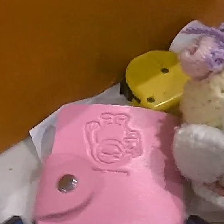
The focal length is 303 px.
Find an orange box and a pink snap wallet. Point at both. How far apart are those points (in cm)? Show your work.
Orange box: pixel (65, 19), depth ≈ 14.1 cm
Pink snap wallet: pixel (106, 193), depth ≈ 13.9 cm
Offset across the image ≈ 8.8 cm
Depth offset = 14.1 - 13.9 = 0.2 cm
Total distance = √(offset across the image² + depth offset²) = √(8.8² + 0.2²) = 8.8 cm
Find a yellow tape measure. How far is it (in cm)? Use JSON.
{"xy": [153, 79], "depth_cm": 18.7}
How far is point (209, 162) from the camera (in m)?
0.13
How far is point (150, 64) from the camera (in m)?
0.20
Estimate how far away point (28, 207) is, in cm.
16.6
